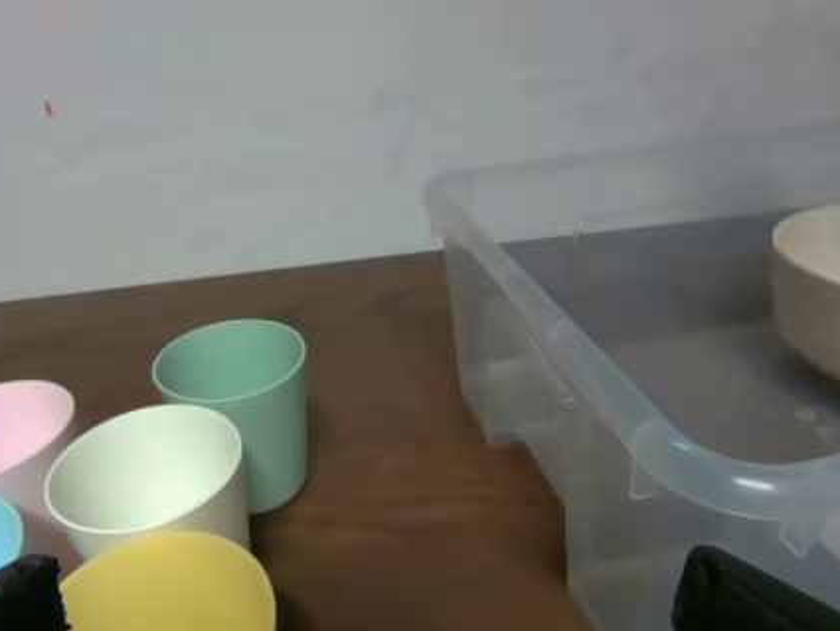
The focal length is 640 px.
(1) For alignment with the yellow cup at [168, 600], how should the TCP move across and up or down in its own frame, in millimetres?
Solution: left by 66 mm and down by 105 mm
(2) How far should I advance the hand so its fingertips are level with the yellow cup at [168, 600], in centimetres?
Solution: 9.5 cm
